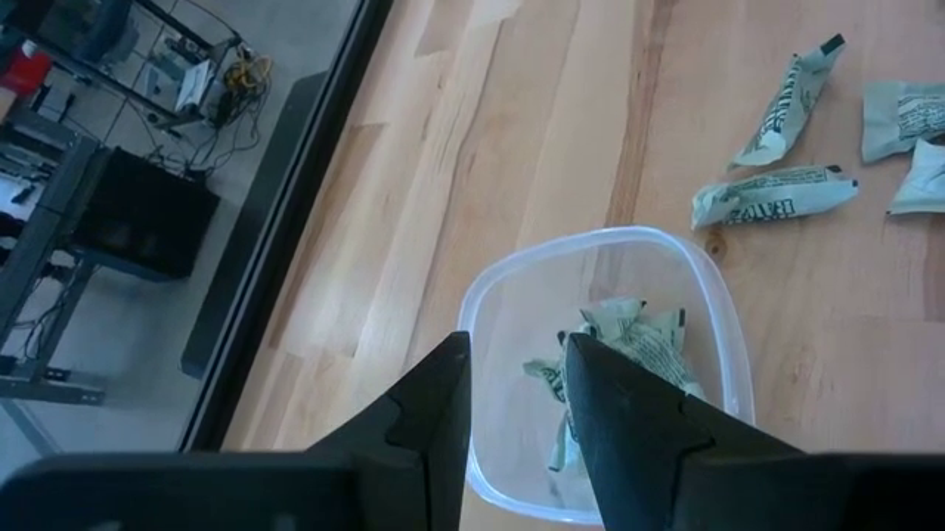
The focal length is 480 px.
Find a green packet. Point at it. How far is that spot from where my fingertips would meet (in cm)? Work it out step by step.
Where the fingertips would meet: pixel (521, 353), depth ≈ 11.0 cm
Green packet: pixel (792, 192), depth ≈ 16.7 cm
Forward = object depth − fingertip depth = 16.7 − 11.0 = 5.7 cm
Right of the fingertips ≈ 10.1 cm
Down from the fingertips ≈ -4.6 cm
Straight-line distance = √(forward² + right² + down²) = √(5.7² + 10.1² + (-4.6)²) = 12.5 cm
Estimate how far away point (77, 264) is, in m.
2.394
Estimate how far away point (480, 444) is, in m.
0.213
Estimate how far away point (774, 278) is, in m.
0.171
